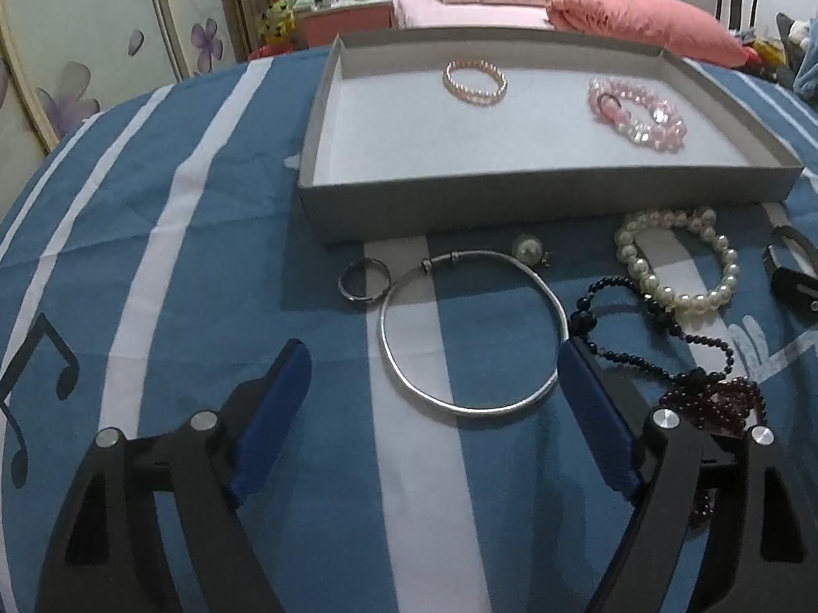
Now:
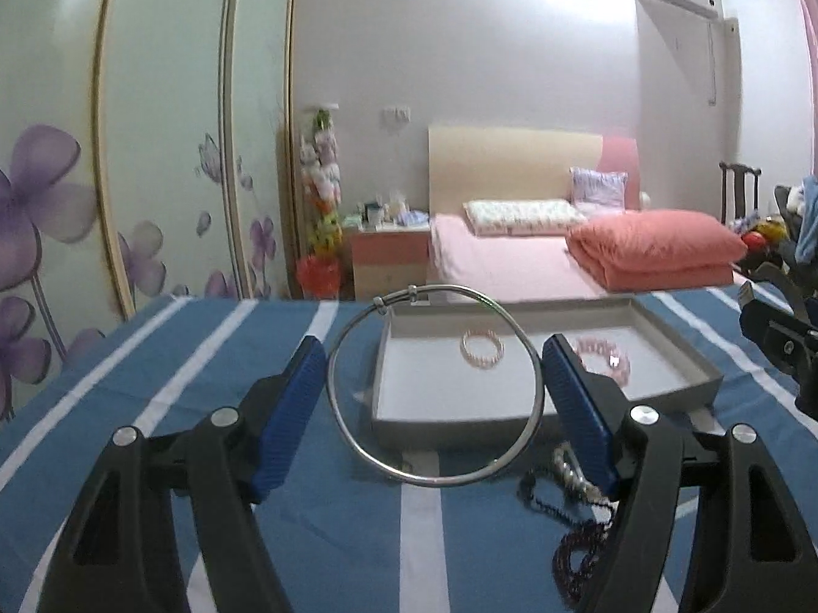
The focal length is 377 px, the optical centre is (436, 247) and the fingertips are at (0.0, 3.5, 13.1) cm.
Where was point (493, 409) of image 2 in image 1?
[505, 157]
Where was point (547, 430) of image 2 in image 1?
[592, 193]
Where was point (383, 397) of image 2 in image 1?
[328, 157]
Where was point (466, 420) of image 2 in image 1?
[463, 175]
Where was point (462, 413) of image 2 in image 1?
[455, 166]
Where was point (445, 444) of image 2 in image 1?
[433, 221]
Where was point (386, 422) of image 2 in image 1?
[332, 189]
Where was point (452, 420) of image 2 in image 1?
[441, 176]
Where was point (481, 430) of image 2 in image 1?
[489, 194]
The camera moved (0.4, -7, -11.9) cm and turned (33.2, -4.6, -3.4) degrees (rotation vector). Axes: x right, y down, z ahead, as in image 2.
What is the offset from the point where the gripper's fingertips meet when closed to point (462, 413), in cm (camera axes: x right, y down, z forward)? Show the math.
Same point in image 1: (455, 166)
Lens distortion: small
With the camera's turn undone = (455, 166) rotated by (-33.2, 4.6, 3.4) degrees = (486, 395)
Disparity in x = 486 − 462 = 24 px
Pixels from centre = 486 − 436 = 50 px
Depth = (focal length × move right − pixels from centre × move ahead) ÷ disparity = (377 × 0.4 − 50 × (-11.9)) ÷ 24 = (150.8 − (-595)) ÷ 24 = 745.8 ÷ 24 = 31.1 cm
Right of the camera ≈ 2.3 cm
Down from the camera ≈ 14.7 cm
Offset = (right, down, depth) − fingertips = (2.3, 14.7, 31.1) − (0.0, 3.5, 13.1) = (2.3, 11.2, 18.0) cm
If I closed now, would that point be between the fingertips? no
